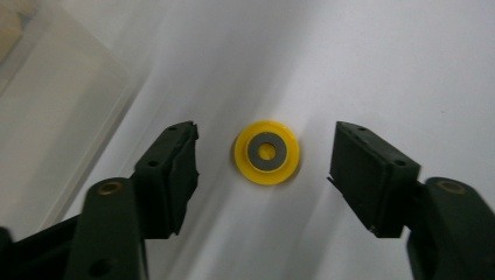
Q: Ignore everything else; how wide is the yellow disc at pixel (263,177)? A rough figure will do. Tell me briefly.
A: To grasp the yellow disc at pixel (263,177), the gripper must open about 3 cm.
